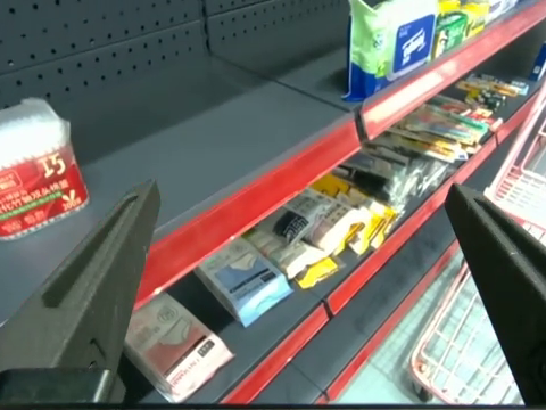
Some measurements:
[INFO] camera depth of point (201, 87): 542 mm.
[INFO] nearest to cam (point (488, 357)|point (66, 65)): Point (66, 65).
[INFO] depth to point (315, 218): 791 mm.
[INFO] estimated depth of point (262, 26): 698 mm.
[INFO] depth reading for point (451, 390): 1077 mm.
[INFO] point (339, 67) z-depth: 568 mm.
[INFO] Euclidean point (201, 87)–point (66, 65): 177 mm.
